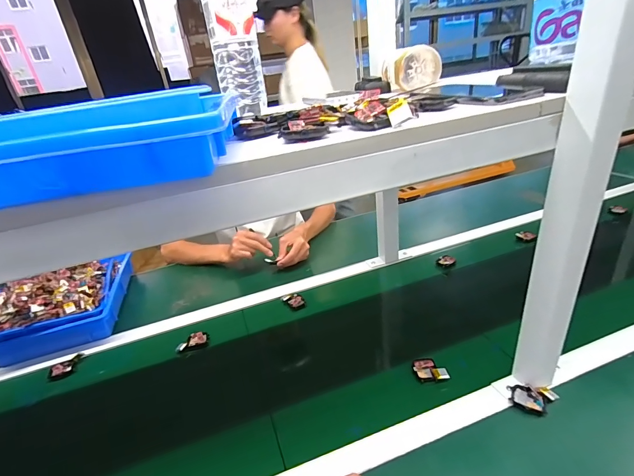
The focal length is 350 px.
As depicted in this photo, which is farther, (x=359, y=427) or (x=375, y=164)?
(x=359, y=427)

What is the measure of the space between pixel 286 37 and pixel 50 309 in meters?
1.139

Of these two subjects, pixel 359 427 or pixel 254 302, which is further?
pixel 254 302

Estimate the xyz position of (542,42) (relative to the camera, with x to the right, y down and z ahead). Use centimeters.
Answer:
(27.8, -24.0, 43.9)

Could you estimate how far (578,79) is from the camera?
356mm

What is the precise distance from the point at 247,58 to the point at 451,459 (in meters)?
0.620

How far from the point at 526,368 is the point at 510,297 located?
0.498ft

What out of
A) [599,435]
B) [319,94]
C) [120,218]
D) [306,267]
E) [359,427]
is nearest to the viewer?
[120,218]

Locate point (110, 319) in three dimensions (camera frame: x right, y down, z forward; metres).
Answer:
(-0.448, 0.178, 0.747)

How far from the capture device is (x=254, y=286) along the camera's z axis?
0.919 metres

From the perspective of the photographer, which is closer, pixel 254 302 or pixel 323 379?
pixel 254 302

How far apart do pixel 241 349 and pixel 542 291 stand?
861mm

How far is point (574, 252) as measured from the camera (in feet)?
1.373

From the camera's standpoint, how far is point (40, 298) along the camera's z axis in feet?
2.429

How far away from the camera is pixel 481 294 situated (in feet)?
2.627

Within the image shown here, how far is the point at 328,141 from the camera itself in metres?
0.326

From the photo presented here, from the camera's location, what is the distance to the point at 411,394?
561mm

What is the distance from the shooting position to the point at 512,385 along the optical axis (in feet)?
1.713

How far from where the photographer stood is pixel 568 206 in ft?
1.311

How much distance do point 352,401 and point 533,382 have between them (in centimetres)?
27.7

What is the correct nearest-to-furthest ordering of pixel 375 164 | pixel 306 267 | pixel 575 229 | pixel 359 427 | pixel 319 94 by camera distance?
1. pixel 375 164
2. pixel 575 229
3. pixel 359 427
4. pixel 306 267
5. pixel 319 94

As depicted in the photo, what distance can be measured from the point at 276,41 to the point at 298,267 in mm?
872

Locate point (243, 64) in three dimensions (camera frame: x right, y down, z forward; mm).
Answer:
(-103, -240, 489)
